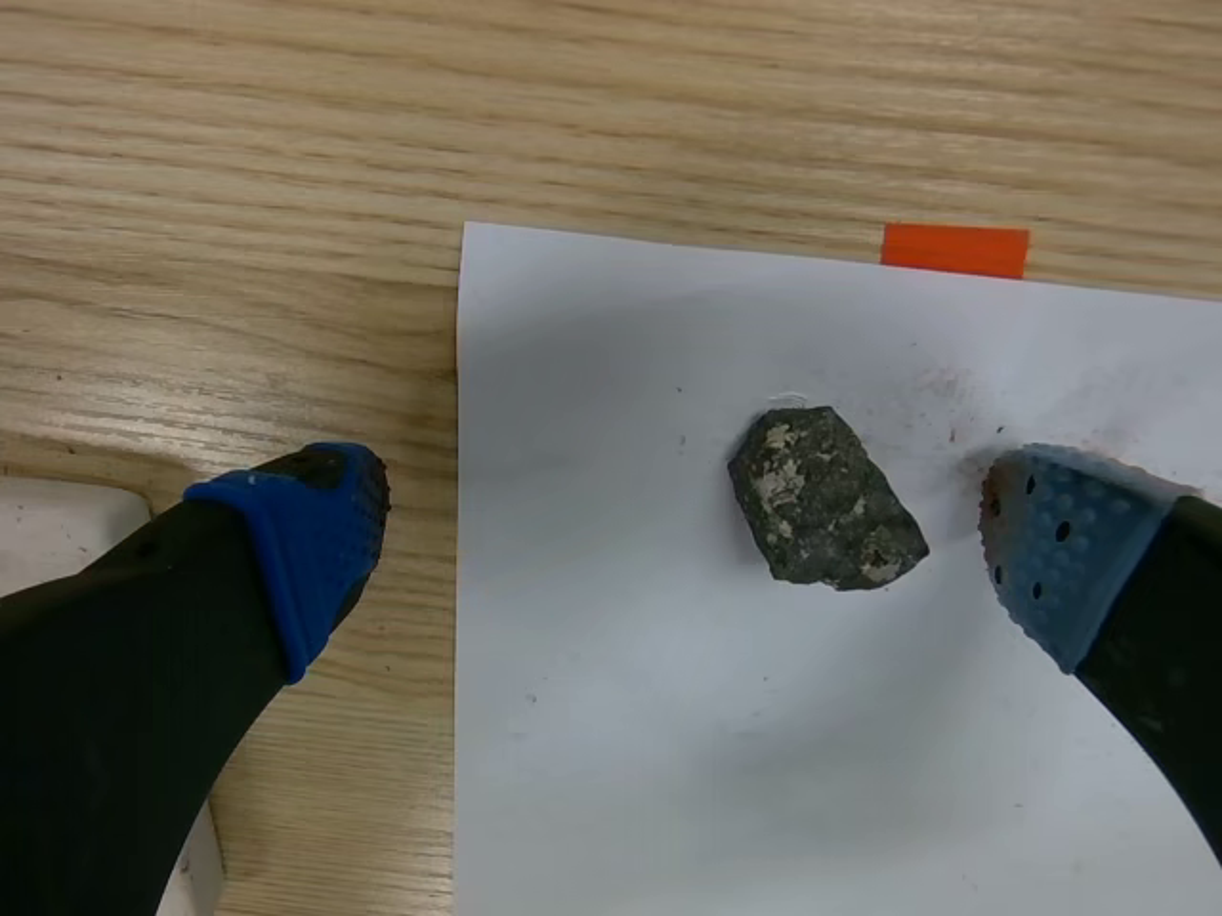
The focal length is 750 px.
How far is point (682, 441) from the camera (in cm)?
12.1
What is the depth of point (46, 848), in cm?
5.8
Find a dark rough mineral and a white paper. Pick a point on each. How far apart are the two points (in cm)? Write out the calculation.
Dark rough mineral: at (829, 523), depth ≈ 10.4 cm
White paper: at (697, 735), depth ≈ 14.4 cm
Offset in the image plane ≈ 4.6 cm
Depth offset = 14.4 − 10.4 = 4.0 cm
Total distance = √(offset in the image plane² + depth offset²) = √(4.6² + 4.0²) = 6.1 cm
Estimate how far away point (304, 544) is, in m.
0.092
